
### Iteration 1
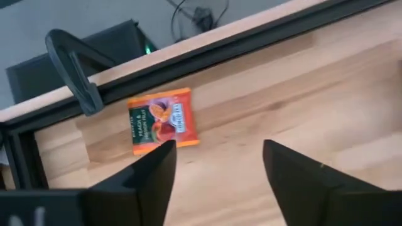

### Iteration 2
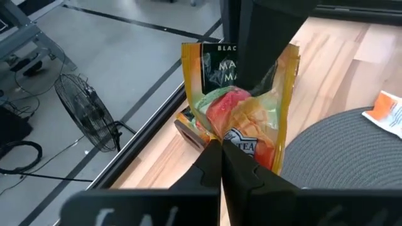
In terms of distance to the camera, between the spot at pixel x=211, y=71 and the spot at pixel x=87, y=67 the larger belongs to the spot at pixel x=87, y=67.
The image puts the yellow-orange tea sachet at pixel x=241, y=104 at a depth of 4.2 in.
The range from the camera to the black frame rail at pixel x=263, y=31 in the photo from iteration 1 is 8.4 in.
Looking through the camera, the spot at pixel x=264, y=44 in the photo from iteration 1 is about 8.5 in away.
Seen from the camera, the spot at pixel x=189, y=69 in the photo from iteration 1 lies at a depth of 8.7 in.
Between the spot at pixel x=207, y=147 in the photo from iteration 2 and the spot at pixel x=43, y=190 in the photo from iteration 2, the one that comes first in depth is the spot at pixel x=207, y=147 in the photo from iteration 2.
